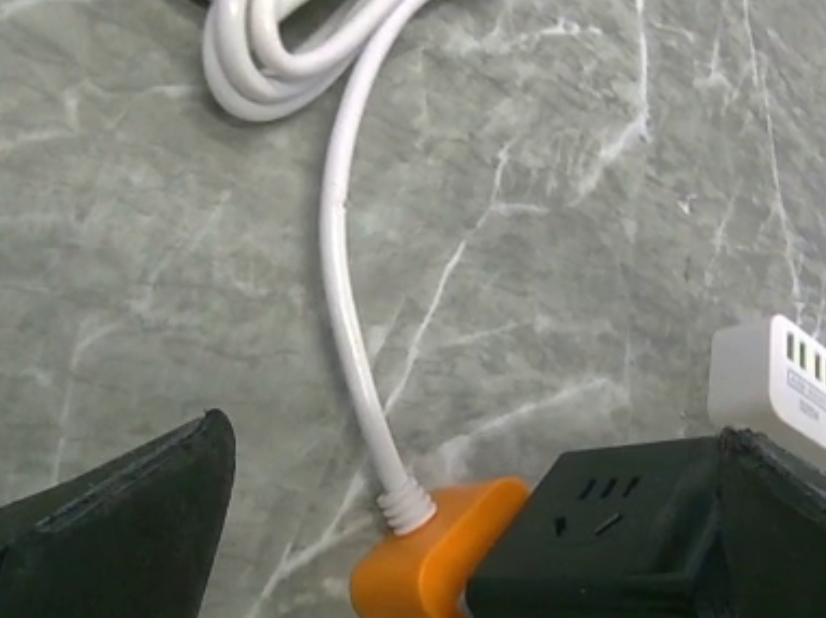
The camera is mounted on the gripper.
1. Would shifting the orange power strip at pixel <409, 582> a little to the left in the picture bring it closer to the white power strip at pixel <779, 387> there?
no
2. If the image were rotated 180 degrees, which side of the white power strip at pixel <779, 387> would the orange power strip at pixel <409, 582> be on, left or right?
right
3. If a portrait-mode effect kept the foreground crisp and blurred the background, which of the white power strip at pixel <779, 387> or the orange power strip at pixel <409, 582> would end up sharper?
the orange power strip
